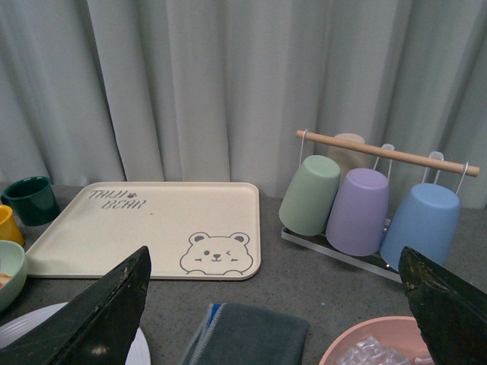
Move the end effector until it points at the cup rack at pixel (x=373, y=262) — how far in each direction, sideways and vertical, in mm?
187 millimeters to the right, 260 millimeters down
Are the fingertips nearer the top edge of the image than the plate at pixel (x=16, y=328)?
yes
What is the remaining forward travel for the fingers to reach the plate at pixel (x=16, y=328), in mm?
150 millimeters
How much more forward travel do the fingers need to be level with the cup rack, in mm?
262 millimeters
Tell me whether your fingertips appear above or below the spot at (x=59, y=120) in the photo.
below
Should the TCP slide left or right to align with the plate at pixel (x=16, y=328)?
left
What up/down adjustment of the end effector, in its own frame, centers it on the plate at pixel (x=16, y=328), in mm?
260 millimeters down
